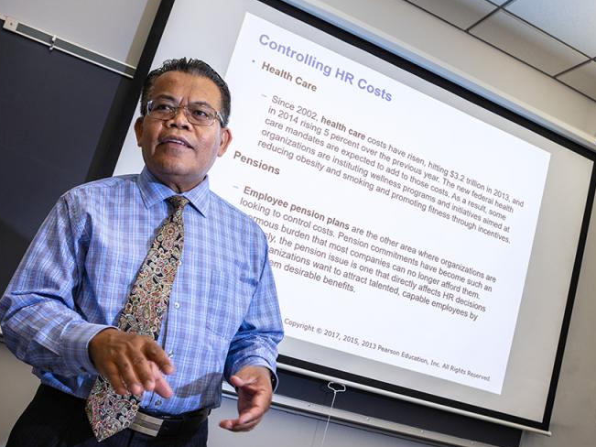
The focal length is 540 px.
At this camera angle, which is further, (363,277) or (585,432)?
(585,432)

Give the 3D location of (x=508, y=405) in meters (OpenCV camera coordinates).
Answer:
(0.92, 0.80, 2.27)

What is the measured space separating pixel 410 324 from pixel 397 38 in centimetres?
122

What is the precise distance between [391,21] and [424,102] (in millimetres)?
420

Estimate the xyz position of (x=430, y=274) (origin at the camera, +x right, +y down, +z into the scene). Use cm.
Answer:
(55, 21, 221)

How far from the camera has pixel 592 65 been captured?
249 cm

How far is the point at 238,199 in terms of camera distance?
1984 millimetres

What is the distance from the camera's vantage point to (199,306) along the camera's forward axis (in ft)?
3.77

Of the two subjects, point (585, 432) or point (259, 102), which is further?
point (585, 432)

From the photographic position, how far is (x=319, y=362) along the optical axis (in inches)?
79.3

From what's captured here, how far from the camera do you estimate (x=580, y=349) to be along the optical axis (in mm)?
2553

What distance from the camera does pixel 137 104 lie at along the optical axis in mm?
1917

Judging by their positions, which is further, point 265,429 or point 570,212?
point 570,212

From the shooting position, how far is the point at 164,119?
1.24 meters

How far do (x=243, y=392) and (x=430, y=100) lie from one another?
164 cm

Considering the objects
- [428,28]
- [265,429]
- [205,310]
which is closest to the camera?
[205,310]

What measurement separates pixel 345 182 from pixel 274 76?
1.59 ft

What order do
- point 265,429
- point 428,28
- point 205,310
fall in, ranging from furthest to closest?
point 428,28
point 265,429
point 205,310

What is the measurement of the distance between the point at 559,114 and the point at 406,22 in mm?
936

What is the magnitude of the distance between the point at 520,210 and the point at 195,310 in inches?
69.8

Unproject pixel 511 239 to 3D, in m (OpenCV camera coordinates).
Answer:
(0.96, 0.07, 2.36)

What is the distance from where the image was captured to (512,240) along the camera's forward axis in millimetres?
2362

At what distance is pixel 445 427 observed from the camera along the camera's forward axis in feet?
7.25
